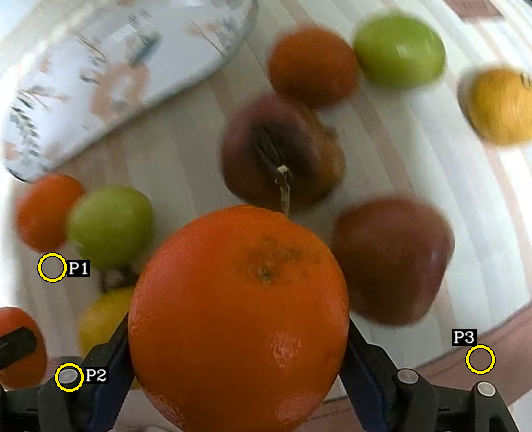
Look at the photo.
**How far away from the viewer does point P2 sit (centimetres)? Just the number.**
6.0

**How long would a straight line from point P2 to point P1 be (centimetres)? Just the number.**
19.9

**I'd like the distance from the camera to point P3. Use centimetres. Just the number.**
14.9

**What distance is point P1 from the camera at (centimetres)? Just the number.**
21.0

